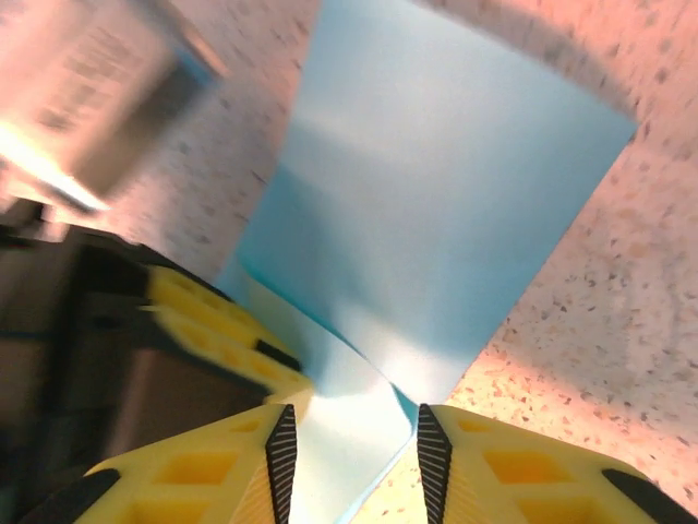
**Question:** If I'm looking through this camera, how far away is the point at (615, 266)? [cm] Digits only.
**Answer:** 11.6

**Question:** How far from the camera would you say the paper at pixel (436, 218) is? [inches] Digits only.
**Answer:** 5.3

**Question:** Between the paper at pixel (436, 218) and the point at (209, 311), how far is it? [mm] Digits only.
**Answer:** 78

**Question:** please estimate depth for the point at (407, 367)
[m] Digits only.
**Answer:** 0.141

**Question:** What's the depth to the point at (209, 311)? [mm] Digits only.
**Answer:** 136

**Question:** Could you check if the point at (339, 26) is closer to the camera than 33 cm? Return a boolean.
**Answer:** True

